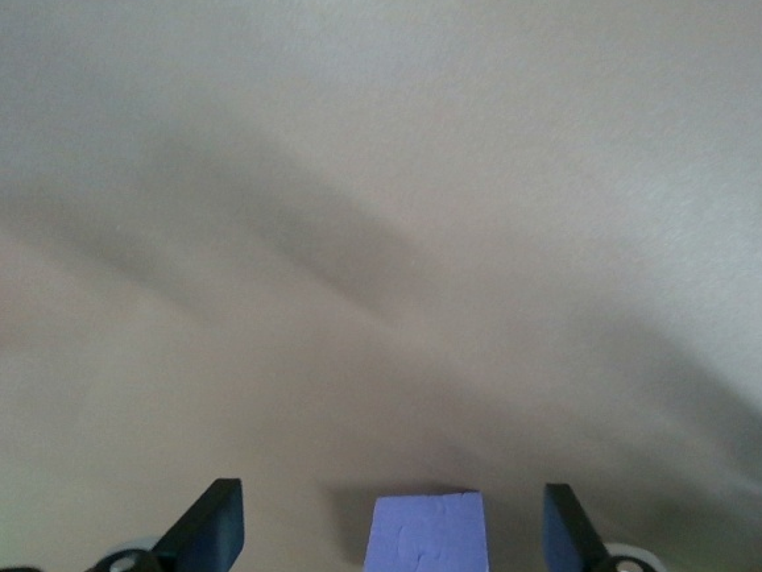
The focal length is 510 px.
is the light blue block near (426, 567) left of the jaws
=> No.
how about the light blue block near (426, 567), up or down from the tool axis in the gripper cam? Reply in plain English.
=> Per the wrist feed, pointing the jaws at the light blue block near (426, 567) needs a move down.
How far in the gripper's pointing direction does the light blue block near (426, 567) lie beyond the fingertips? Reply in plain English.
=> Along the gripper's pointing direction, the light blue block near (426, 567) lies ahead of the fingertips by 8 centimetres.
